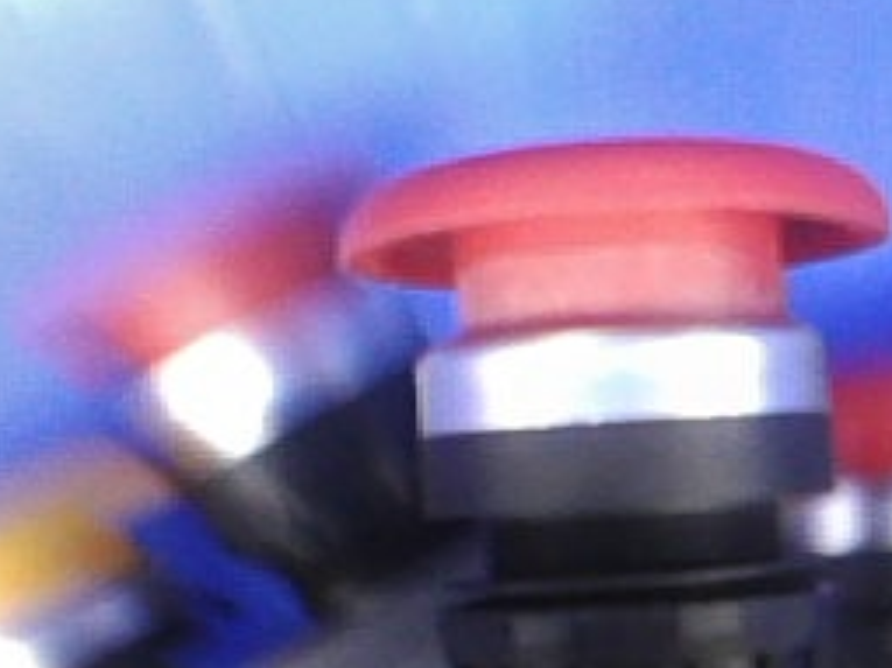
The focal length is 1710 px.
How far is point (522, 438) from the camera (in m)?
0.109
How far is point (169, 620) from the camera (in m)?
0.196
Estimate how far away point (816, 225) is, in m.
0.114
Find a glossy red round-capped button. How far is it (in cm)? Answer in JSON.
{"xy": [641, 225], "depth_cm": 11.0}
